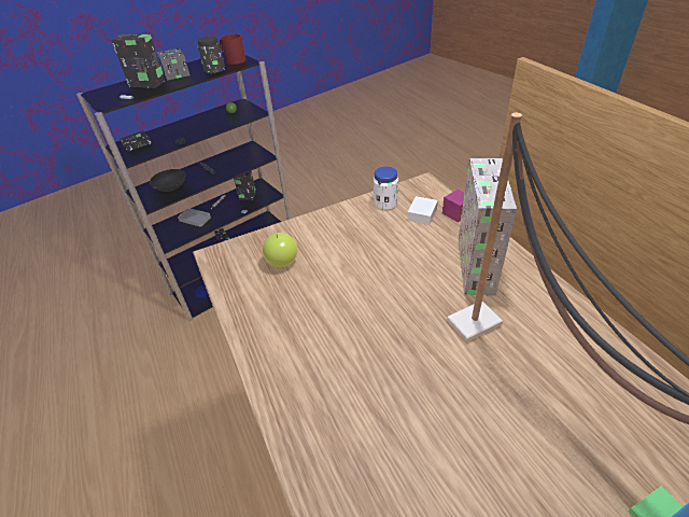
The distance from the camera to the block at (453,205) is 106.7cm.
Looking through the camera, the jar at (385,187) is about 109.0cm away.
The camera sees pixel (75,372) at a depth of 195.8cm.
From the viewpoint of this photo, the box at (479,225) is 79.3cm away.
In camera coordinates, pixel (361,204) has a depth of 116.6cm.
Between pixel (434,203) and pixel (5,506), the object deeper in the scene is pixel (5,506).
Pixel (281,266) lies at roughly 98.5cm from the camera.
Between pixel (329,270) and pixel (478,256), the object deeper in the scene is pixel (329,270).
